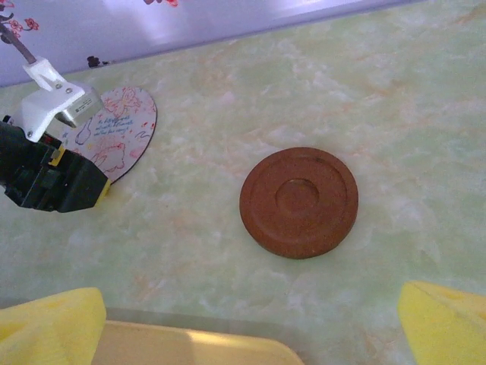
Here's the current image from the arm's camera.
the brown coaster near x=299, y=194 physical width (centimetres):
10.7
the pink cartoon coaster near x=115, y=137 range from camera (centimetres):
40.3
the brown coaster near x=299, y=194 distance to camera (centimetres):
27.7
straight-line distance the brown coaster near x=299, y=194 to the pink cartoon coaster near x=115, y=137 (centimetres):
27.1
